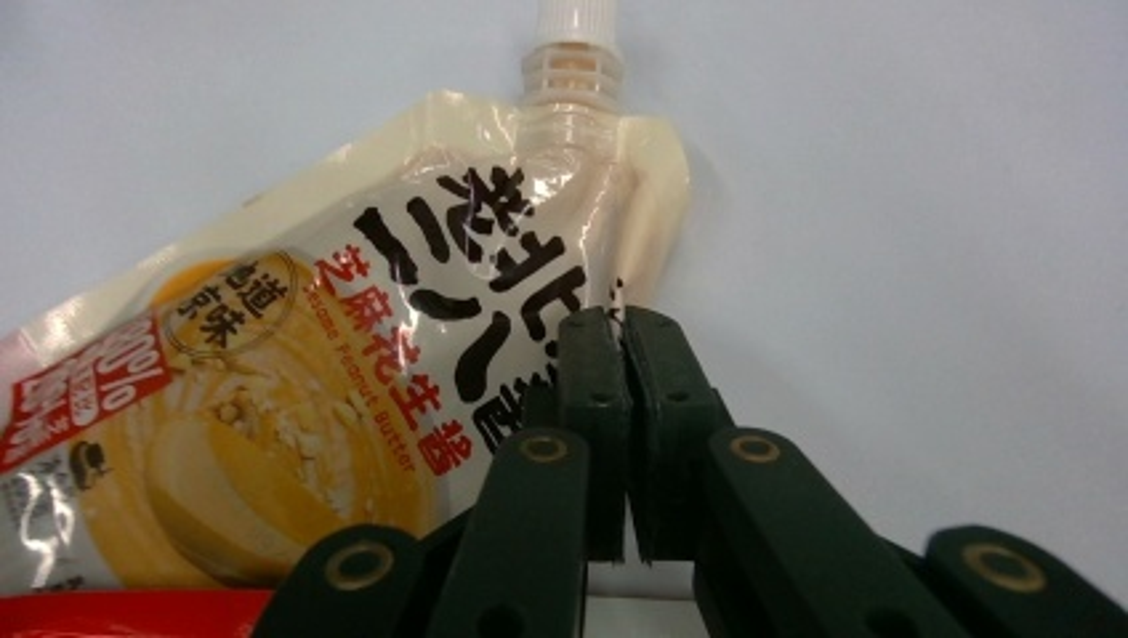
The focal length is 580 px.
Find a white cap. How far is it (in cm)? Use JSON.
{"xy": [589, 27], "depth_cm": 11.7}
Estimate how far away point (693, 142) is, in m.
0.13
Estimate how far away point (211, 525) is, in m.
0.09
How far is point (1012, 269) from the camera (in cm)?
12.0
